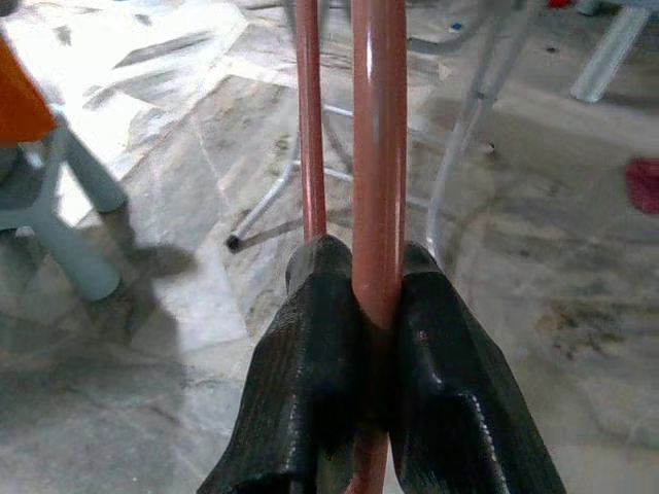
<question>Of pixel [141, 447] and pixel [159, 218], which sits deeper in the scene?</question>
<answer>Pixel [159, 218].</answer>
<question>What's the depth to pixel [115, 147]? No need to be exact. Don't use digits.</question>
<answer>One hundred eighteen centimetres.</answer>
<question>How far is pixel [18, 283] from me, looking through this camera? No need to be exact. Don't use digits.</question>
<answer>Ninety-three centimetres.</answer>
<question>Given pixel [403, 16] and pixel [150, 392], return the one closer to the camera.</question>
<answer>Pixel [403, 16].</answer>
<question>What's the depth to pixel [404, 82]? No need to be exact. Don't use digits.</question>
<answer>Seven centimetres.</answer>
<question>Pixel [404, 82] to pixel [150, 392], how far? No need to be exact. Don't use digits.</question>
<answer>Eighty-nine centimetres.</answer>
